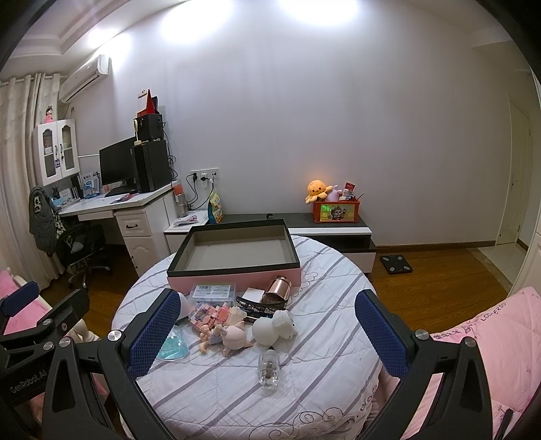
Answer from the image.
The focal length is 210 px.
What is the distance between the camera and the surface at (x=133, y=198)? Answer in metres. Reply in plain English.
About 1.26 m.
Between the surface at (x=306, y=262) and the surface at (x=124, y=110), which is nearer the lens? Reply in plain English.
Pretty sure it's the surface at (x=306, y=262).
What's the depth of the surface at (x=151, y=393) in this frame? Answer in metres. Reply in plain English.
Somewhere near 0.20 m.
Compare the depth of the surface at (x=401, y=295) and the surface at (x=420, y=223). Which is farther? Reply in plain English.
That would be the surface at (x=420, y=223).
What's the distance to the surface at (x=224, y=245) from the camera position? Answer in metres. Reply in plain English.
Its depth is about 0.60 m.
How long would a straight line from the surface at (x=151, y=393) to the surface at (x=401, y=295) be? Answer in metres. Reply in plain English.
The distance is about 1.54 m.
